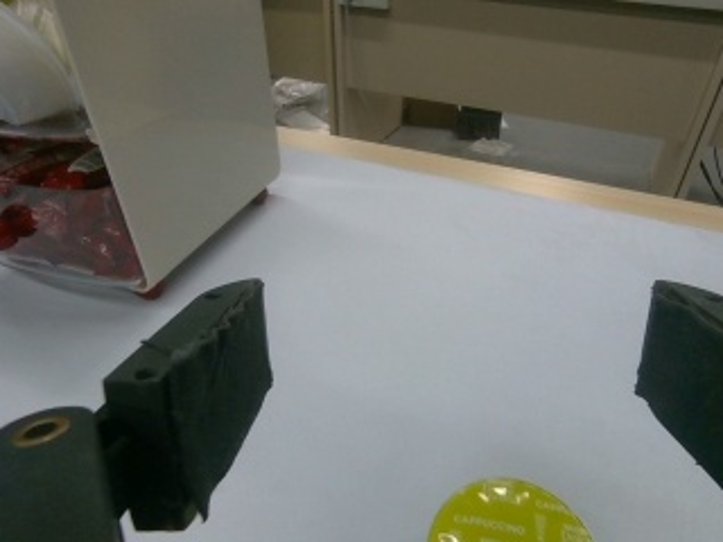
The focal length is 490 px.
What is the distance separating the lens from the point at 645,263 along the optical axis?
1.059 feet

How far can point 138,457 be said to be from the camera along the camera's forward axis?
6.8cm

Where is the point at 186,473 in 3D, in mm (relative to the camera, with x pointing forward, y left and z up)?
(69, 23, -27)

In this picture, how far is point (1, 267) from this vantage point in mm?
333

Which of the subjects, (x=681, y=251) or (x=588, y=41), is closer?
(x=681, y=251)

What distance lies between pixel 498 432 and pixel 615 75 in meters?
1.510

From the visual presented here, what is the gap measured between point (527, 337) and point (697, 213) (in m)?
0.271

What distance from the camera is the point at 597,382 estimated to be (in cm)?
24.1

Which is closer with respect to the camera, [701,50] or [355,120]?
[701,50]

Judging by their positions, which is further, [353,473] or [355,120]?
[355,120]

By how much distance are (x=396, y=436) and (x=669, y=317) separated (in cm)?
16.0

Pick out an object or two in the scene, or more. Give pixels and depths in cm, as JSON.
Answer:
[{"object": "yellow coffee pod", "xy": [511, 513], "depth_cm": 15.3}]

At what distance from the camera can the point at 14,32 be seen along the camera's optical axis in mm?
224

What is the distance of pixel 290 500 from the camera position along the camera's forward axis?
0.656 feet

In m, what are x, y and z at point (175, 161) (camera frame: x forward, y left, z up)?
(0.279, 0.101, 0.060)

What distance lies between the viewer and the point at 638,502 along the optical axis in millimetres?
192

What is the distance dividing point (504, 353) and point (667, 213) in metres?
0.270

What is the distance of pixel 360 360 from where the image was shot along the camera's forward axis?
259 millimetres
